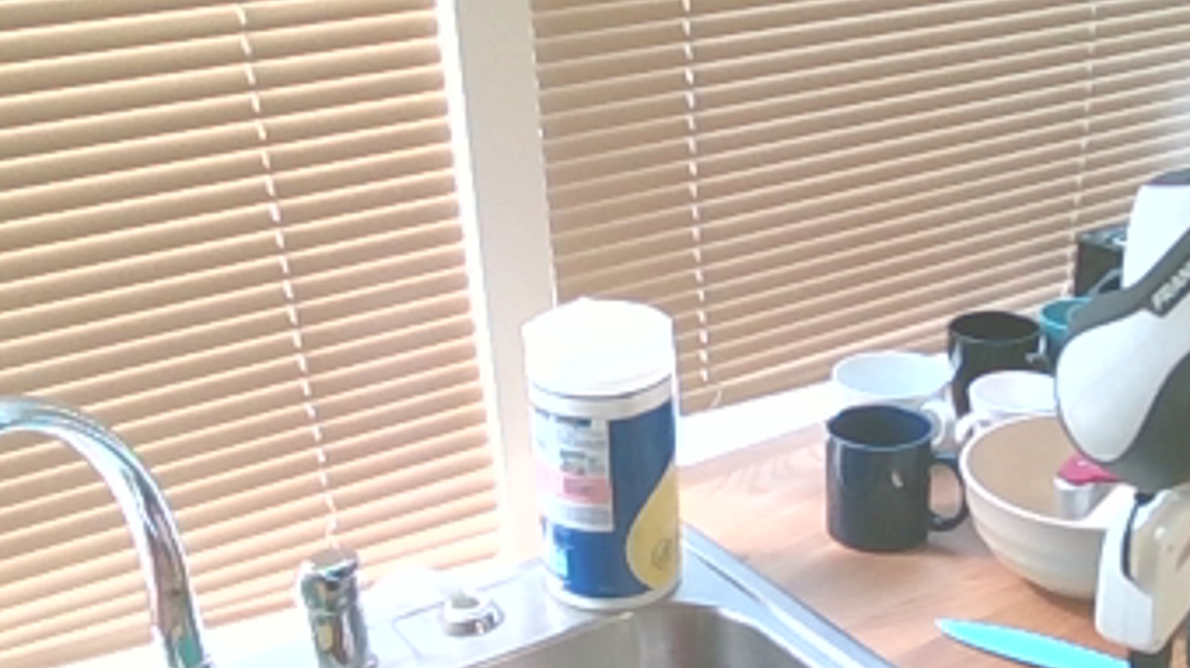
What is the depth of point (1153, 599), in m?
0.76
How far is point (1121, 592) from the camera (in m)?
0.77
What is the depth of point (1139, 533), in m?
0.76
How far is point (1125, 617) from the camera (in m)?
0.77
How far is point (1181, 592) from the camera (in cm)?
79.3
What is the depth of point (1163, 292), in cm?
61.9
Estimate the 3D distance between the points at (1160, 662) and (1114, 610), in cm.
6.8
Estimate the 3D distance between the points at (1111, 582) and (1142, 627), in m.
0.03
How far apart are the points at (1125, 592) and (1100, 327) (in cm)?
18.2
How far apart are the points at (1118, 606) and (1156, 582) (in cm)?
2.7
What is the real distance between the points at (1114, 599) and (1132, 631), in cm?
2.0
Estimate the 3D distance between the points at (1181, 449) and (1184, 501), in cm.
15.3
